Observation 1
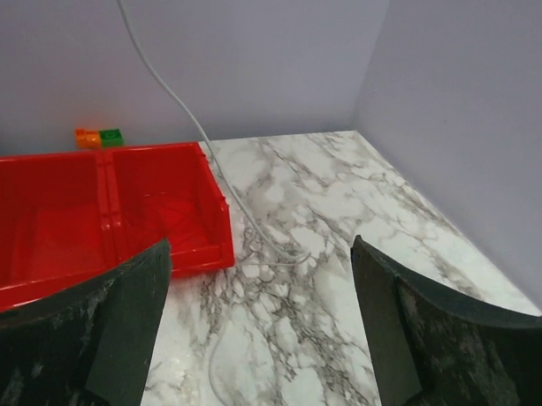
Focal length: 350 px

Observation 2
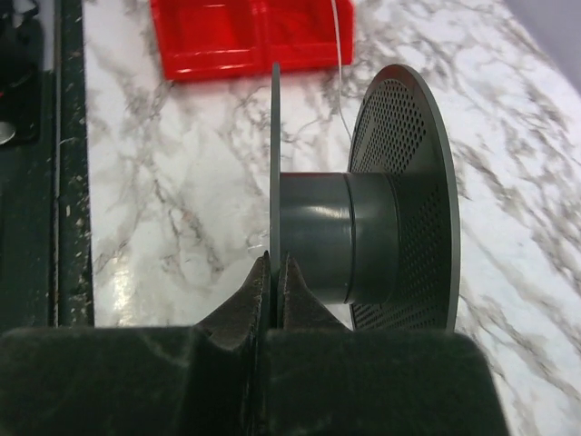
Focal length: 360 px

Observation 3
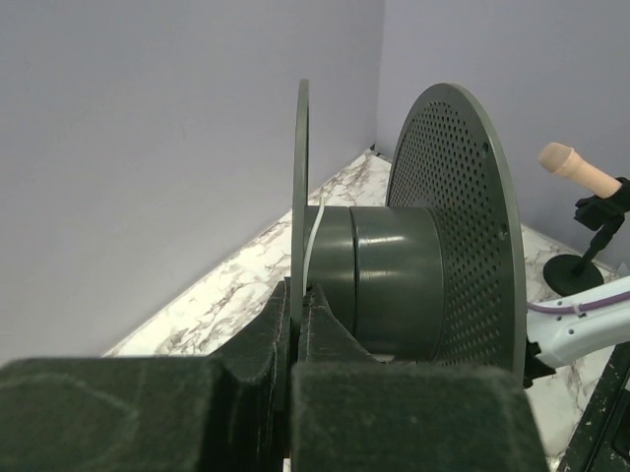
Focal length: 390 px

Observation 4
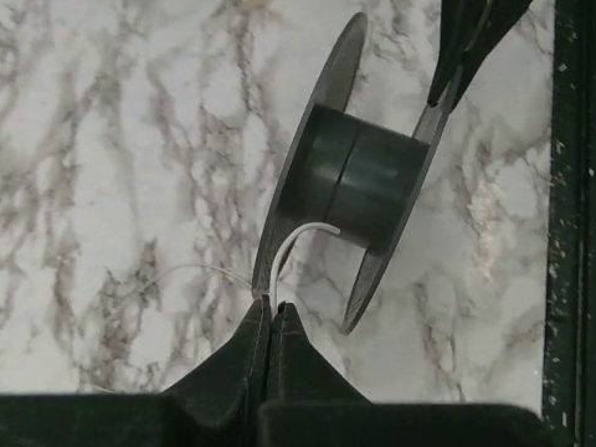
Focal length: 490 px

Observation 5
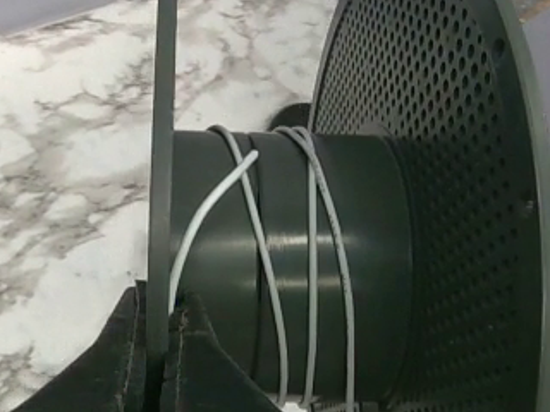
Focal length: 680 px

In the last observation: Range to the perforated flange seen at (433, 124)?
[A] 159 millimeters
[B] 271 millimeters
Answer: [A] 159 millimeters
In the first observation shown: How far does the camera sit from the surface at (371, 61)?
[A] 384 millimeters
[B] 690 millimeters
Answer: [B] 690 millimeters
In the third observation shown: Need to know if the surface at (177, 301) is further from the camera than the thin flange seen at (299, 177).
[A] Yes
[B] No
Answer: [A] Yes
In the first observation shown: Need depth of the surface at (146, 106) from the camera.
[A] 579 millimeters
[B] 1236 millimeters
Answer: [A] 579 millimeters
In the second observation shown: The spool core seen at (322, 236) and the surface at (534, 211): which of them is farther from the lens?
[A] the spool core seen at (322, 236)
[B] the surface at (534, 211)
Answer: [B] the surface at (534, 211)
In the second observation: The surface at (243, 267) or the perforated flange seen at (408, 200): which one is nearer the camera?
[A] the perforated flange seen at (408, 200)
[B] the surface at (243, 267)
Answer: [A] the perforated flange seen at (408, 200)
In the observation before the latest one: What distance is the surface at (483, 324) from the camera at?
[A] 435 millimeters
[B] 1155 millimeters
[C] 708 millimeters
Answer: [A] 435 millimeters
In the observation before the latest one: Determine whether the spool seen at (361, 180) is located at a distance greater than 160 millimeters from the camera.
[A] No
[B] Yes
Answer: [B] Yes
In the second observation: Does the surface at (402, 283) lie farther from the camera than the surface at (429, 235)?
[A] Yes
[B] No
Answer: [A] Yes
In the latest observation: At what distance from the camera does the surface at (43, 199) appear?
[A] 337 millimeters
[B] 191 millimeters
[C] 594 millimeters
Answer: [C] 594 millimeters
